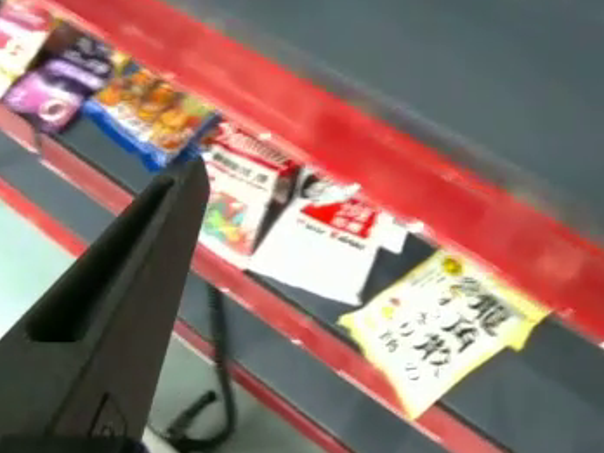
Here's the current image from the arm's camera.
closest to cam between the spot at (294, 238) and the spot at (2, 269)?
Answer: the spot at (294, 238)
What's the camera depth reading for the spot at (363, 103)?
Answer: 9.9 in
Estimate depth: the spot at (158, 13).
Answer: 11.7 in
Can you measure the spot at (549, 96) to the spot at (212, 58)?
Answer: 6.5 in
Estimate how far from the lens the spot at (549, 96) is.
Answer: 9.7 in
Please tell me the depth of the spot at (382, 247) as seen from the camera.
Answer: 26.9 in
